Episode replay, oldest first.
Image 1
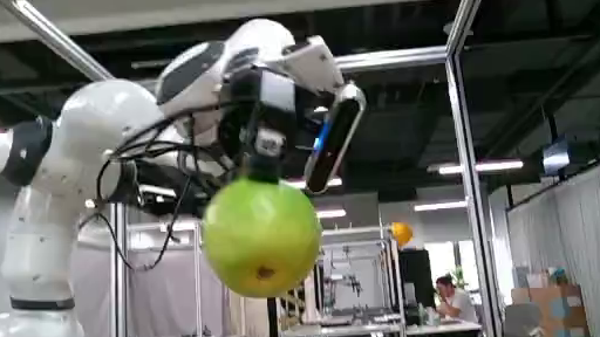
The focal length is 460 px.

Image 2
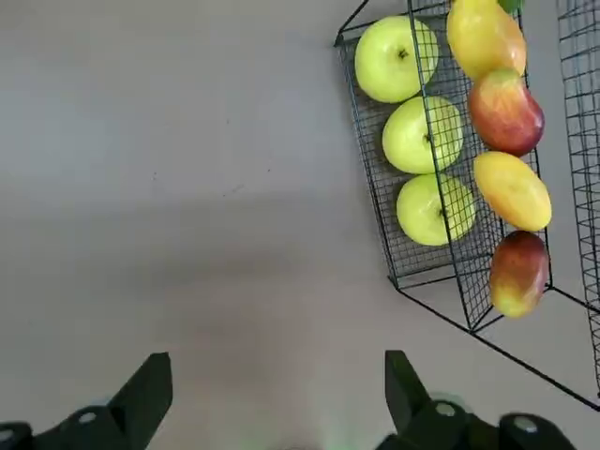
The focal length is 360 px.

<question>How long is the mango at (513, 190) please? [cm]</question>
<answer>11.2</answer>
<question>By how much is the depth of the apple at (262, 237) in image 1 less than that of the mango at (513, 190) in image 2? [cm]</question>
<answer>5.9</answer>
